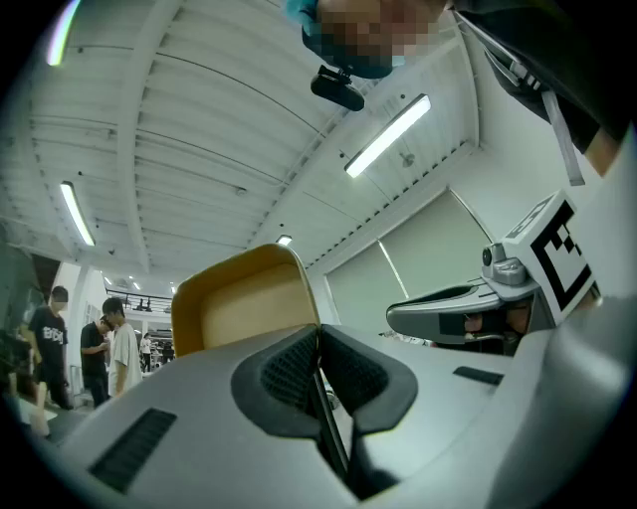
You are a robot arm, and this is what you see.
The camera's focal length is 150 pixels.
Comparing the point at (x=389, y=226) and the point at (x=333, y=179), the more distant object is the point at (x=389, y=226).
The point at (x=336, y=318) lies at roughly 3.8 m from the camera.
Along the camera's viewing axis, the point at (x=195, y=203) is 2.0 m out.
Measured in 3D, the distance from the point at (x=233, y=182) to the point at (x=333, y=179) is 1.5 m.
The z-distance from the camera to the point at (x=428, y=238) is 2.7 m.
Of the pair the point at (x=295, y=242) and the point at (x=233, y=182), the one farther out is the point at (x=295, y=242).
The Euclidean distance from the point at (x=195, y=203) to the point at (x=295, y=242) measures 2.1 m.
